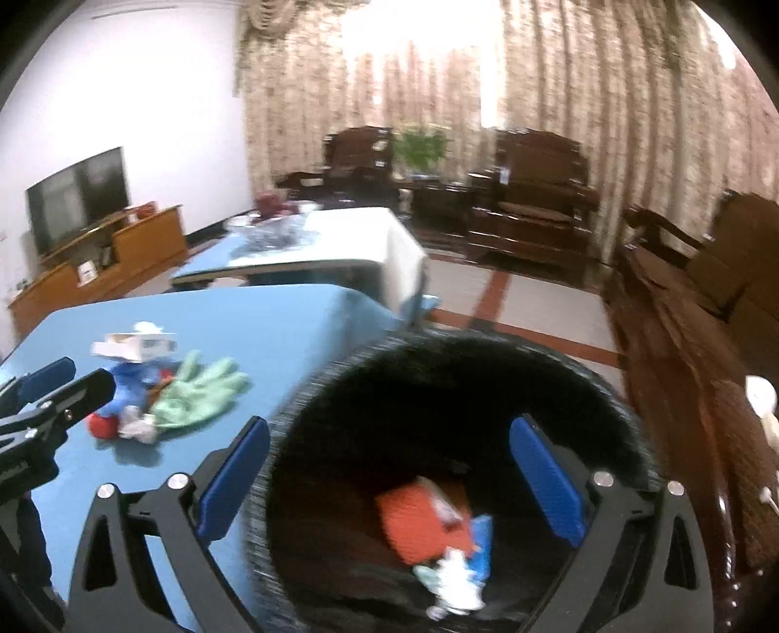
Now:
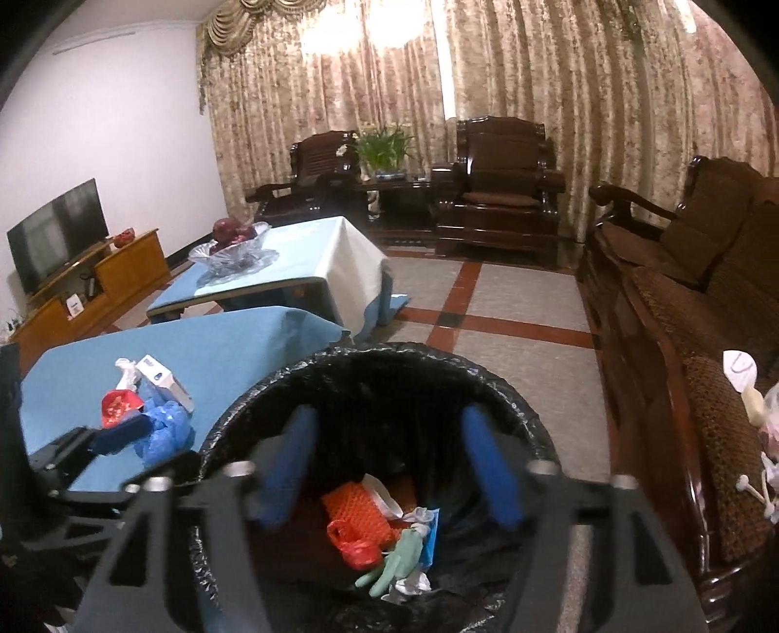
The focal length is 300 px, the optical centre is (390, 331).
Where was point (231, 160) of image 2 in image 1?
[262, 146]
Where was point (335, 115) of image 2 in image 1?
[373, 111]
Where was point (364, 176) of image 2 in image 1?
[396, 175]
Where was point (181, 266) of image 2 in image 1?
[201, 245]
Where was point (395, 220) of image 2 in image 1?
[424, 222]
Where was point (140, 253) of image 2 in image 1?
[161, 227]
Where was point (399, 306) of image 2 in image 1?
[429, 306]
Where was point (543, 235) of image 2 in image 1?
[572, 251]
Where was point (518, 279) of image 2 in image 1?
[546, 293]
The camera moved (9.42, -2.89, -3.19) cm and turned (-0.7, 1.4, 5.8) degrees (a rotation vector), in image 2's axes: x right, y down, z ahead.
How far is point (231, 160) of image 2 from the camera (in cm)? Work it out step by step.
In image 1: (262, 146)
Lens distortion: too large to triangulate
Depth ≈ 298.1 cm
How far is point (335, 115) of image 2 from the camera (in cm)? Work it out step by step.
In image 1: (373, 111)
Lens distortion: too large to triangulate
Depth ≈ 226.0 cm
